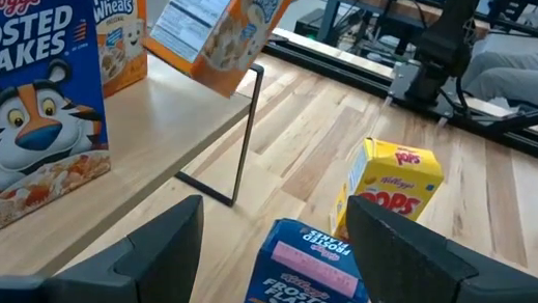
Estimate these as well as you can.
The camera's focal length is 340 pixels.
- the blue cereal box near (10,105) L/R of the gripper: left
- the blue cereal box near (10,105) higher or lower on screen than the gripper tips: higher
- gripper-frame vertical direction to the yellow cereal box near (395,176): down
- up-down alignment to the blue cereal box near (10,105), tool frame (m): 0.026 up
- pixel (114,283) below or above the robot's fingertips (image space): below
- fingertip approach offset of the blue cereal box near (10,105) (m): 0.045
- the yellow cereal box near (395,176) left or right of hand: right
